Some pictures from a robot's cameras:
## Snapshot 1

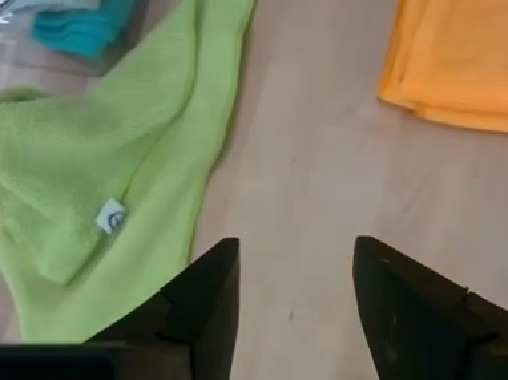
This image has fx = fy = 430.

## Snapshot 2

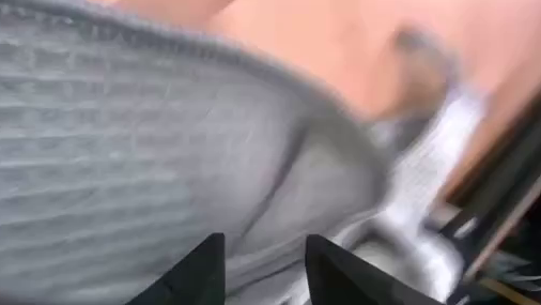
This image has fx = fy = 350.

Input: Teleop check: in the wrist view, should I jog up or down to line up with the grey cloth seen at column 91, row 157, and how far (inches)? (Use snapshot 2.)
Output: 1.2 inches up
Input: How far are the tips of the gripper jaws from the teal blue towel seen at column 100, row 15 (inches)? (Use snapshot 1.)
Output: 10.2 inches
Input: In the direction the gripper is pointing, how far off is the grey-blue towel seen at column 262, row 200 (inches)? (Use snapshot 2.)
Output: 1.2 inches
